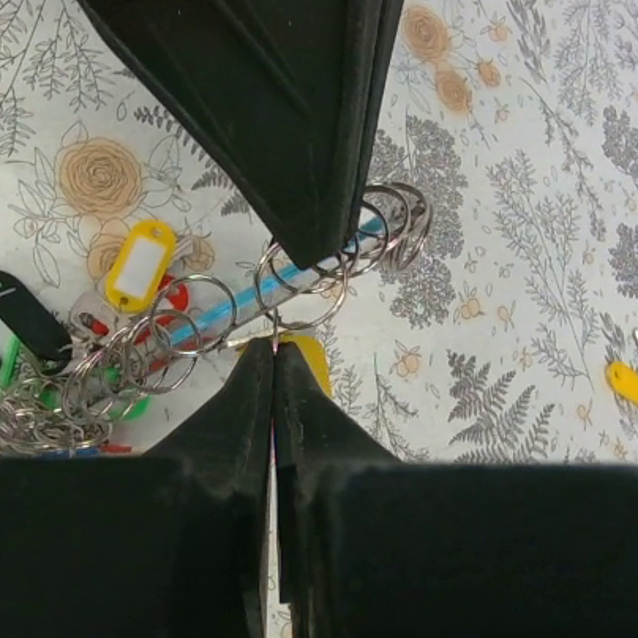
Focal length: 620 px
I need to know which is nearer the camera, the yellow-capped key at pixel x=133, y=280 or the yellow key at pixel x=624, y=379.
The yellow-capped key
